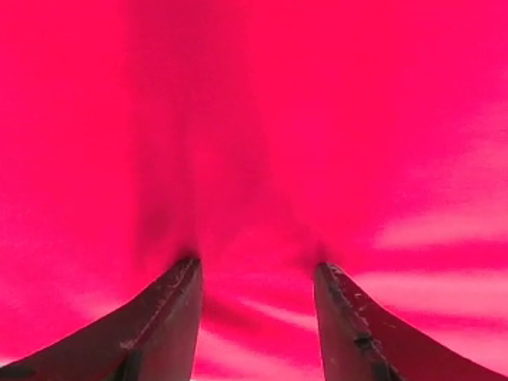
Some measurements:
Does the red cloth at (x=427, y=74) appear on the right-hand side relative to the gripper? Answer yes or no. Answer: Yes
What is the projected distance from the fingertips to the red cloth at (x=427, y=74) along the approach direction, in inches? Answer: 0.7 inches
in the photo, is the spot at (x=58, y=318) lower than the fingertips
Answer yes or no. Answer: Yes
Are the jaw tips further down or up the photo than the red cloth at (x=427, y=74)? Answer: Down
